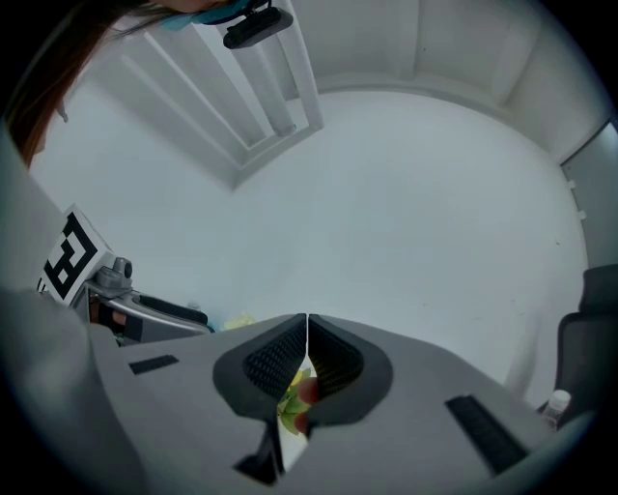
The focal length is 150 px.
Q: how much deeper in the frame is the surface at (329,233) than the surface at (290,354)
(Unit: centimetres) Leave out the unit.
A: 52.4
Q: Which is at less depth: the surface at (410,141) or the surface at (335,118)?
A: surface at (410,141)
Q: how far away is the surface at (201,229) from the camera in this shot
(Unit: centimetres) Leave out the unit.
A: 63.9
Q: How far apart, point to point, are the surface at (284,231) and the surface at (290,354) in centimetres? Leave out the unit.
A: 60.2
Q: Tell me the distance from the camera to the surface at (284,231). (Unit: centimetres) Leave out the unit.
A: 65.6
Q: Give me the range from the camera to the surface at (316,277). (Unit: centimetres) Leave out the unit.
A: 57.3
